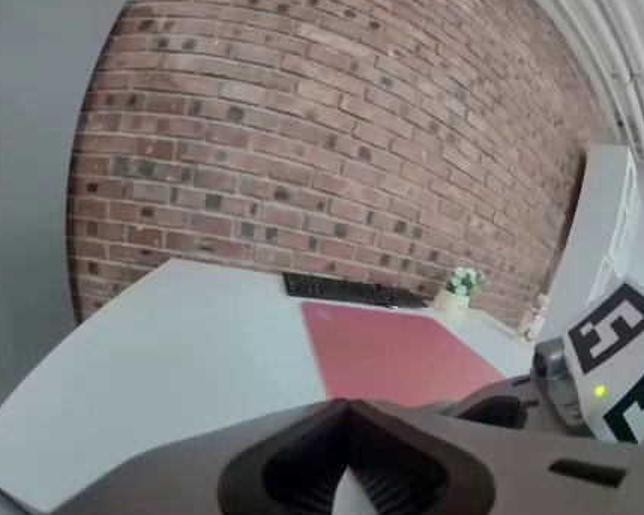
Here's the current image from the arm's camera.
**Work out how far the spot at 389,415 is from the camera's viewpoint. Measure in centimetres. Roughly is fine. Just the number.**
8

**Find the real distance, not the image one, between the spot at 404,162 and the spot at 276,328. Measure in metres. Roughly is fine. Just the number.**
0.61

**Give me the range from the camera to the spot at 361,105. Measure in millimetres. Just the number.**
595

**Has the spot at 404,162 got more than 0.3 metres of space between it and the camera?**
Yes

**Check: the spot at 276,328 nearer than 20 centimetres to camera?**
No

